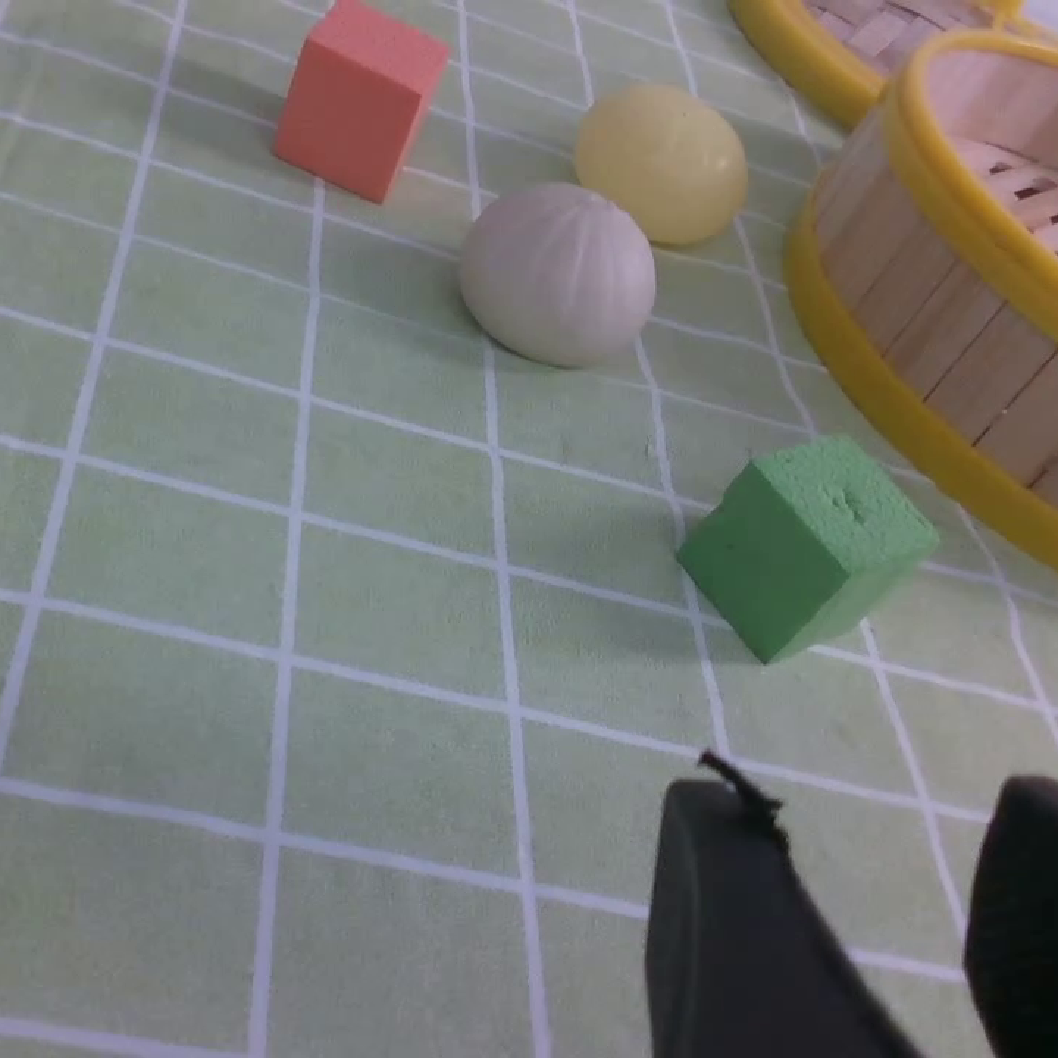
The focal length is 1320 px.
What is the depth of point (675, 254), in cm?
41.4
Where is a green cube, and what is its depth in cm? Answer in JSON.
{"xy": [814, 534], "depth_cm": 28.0}
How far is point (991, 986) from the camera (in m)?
0.115
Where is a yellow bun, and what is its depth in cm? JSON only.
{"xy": [659, 144], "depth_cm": 38.8}
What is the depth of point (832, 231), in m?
0.409
